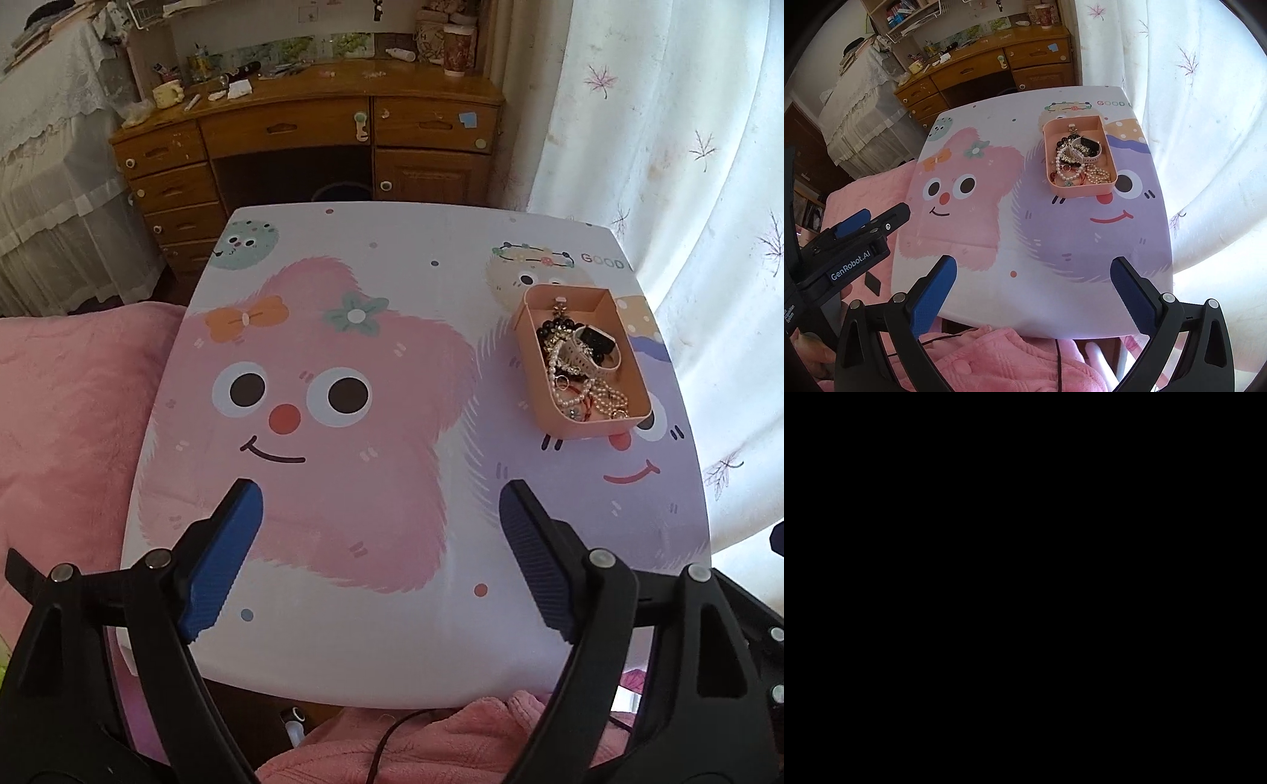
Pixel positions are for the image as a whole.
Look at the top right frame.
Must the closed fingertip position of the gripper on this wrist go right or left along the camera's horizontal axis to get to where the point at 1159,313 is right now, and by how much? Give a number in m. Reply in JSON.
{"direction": "right", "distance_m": 0.054}

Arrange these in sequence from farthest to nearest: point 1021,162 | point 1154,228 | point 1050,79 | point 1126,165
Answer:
point 1050,79, point 1021,162, point 1126,165, point 1154,228

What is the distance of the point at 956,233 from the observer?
38.6cm

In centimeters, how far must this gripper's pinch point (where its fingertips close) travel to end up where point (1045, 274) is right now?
20.7

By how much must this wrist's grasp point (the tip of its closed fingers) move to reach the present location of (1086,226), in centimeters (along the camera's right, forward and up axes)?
(9.8, 20.4, -0.1)

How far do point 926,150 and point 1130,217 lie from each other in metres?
0.624

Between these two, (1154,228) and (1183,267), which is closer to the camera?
(1183,267)

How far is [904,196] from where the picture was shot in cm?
67.0

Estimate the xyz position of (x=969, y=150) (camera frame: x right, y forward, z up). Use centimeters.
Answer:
(-17.5, 47.4, 15.7)

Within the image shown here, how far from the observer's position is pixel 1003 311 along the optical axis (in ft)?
1.002

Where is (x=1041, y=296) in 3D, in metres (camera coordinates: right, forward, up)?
(0.014, 0.303, -0.160)

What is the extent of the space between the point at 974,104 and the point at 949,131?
134mm

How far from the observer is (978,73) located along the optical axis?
84.6cm

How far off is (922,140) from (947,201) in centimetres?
132.3

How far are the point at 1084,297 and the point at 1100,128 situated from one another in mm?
358

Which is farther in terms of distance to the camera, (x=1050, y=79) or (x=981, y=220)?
(x=1050, y=79)

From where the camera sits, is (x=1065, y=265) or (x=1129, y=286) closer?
(x=1129, y=286)

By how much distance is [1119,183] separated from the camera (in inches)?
13.75

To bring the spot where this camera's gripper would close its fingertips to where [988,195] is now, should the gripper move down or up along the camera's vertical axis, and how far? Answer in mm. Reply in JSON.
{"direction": "up", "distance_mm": 61}

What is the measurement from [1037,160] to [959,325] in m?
0.412

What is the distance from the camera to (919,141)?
1330mm

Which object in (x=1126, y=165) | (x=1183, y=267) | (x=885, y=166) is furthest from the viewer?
(x=885, y=166)

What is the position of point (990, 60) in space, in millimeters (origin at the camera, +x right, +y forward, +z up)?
(-234, 769, 817)

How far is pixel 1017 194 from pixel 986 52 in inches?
35.63

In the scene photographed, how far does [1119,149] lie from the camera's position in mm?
379

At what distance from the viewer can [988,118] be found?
513mm

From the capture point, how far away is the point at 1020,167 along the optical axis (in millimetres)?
414
